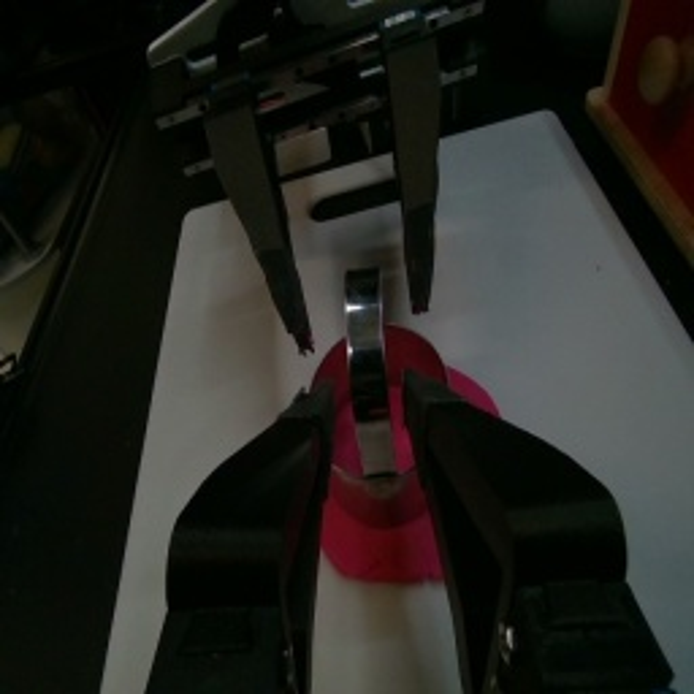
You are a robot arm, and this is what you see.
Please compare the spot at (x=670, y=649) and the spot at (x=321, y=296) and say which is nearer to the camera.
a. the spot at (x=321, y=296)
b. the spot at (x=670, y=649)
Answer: b
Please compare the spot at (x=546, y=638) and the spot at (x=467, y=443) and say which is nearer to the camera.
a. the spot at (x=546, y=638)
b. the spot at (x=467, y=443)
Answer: a
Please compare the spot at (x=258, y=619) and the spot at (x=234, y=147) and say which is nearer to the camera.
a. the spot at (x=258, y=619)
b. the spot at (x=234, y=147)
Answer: a
